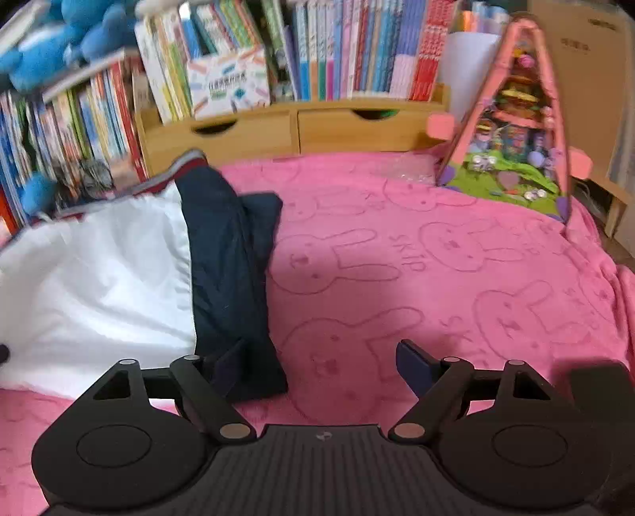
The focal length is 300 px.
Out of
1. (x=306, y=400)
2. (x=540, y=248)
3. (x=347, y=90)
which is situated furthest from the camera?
(x=347, y=90)

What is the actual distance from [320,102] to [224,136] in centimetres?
14.4

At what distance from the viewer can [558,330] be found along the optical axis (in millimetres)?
163

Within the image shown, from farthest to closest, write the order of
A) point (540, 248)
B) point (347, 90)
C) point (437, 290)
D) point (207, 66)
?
point (347, 90), point (207, 66), point (540, 248), point (437, 290)

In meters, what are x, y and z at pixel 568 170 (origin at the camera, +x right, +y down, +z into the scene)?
(0.270, -0.116, 0.228)

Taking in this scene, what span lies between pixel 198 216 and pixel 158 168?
0.839 feet

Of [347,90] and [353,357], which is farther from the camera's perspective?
[347,90]

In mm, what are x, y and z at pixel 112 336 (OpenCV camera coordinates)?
(-139, 40, 159)

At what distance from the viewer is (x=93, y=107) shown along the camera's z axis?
326 mm

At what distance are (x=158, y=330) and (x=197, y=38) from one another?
44.2 cm

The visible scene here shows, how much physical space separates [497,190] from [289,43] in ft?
1.16

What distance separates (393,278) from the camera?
214 mm

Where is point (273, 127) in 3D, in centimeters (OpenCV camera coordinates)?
(-7.0, -20.9, 37.8)

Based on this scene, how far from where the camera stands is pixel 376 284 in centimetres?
21.0

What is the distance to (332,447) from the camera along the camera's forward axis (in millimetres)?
53

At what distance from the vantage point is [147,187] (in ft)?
0.95

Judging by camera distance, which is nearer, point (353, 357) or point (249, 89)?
point (353, 357)

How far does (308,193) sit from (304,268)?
0.412 feet

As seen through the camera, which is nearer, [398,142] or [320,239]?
[320,239]

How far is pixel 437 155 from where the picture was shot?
1.215 feet

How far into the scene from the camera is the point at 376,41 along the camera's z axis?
0.34 m

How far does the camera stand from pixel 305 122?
1.236ft

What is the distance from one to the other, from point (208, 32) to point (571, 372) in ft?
1.91
